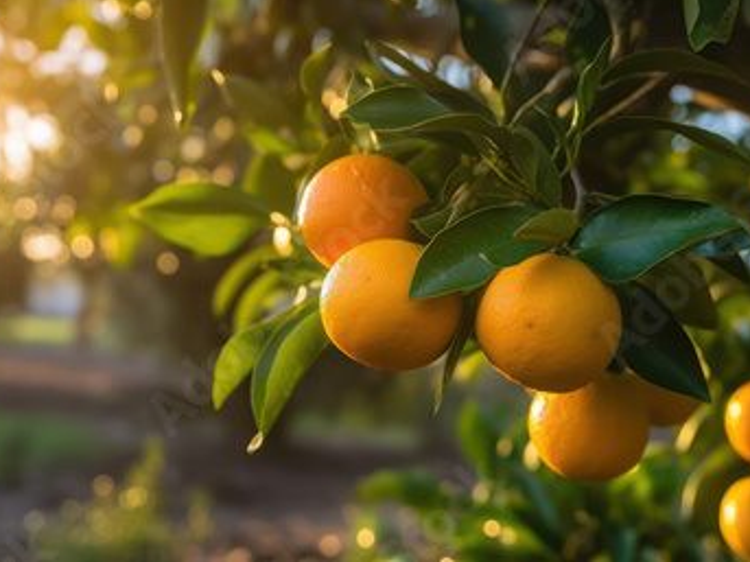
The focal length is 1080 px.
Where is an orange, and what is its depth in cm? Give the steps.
Position in the image: (385, 309)
Edge pixels: (335, 265), (440, 355)
Size in the image = √((440 − 335)² + (355 − 265)²) = 138 px
Real size ≈ 7.2 cm
Distance = focal length × real size / size in the image = 1080 × 7.2 / 138 = 56.3 cm
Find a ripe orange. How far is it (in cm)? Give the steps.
Position in the image: (549, 324)
Edge pixels: (479, 307), (617, 340)
Size in the image = √((617 − 479)² + (340 − 307)²) = 142 px
Real size ≈ 7.1 cm
Distance = focal length × real size / size in the image = 1080 × 7.1 / 142 = 54.0 cm
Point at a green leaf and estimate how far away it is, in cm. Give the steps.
Position in the image: (646, 232)
Edge pixels: (573, 252), (729, 215)
Size in the image = √((729 − 573)² + (252 − 215)²) = 160 px
Real size ≈ 8.0 cm
Distance = focal length × real size / size in the image = 1080 × 8.0 / 160 = 54.0 cm
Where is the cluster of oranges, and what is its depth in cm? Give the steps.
Position in the image: (508, 322)
Edge pixels: (302, 204), (674, 423)
Size in the image = √((674 − 302)² + (423 − 204)²) = 432 px
Real size ≈ 22.7 cm
Distance = focal length × real size / size in the image = 1080 × 22.7 / 432 = 56.8 cm
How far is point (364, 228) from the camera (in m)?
0.614
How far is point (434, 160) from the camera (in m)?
0.658
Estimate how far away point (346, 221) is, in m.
0.608
